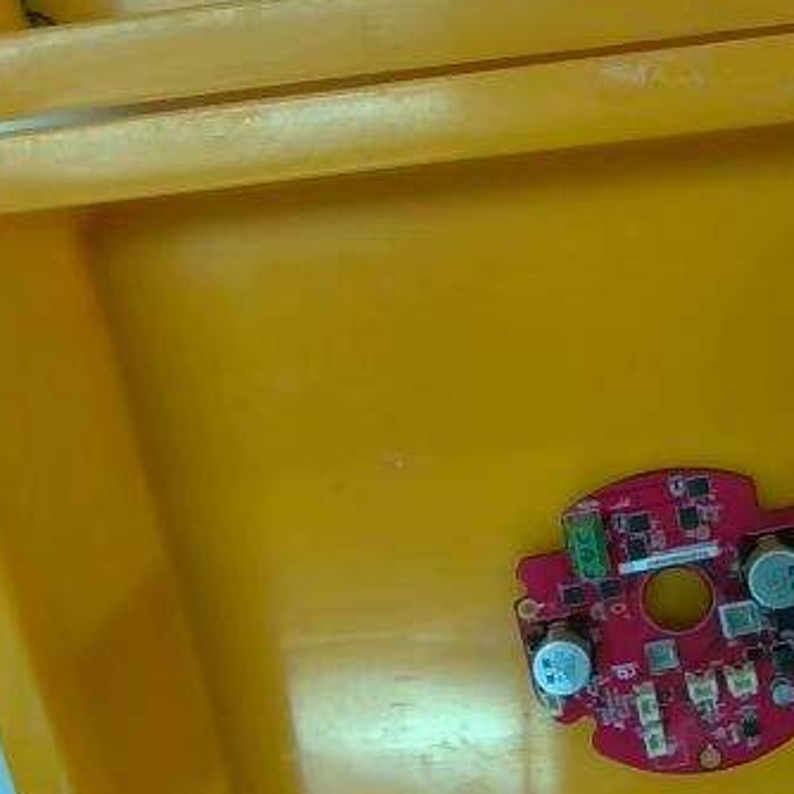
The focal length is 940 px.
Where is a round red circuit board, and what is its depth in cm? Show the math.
Position in the image: (678, 616)
Endpoints: (648, 473), (721, 766)
Span in the image = √((721 − 648)² + (766 − 473)²) = 302 px
Actual span ≈ 9.0 cm
Distance from the camera = focal length × actual span / span in the image = 940 × 9.0 / 302 = 28.0 cm
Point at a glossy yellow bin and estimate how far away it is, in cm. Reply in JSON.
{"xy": [509, 105], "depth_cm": 17.1}
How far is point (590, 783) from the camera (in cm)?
29.4
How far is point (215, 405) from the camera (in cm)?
26.0
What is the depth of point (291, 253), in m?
0.245
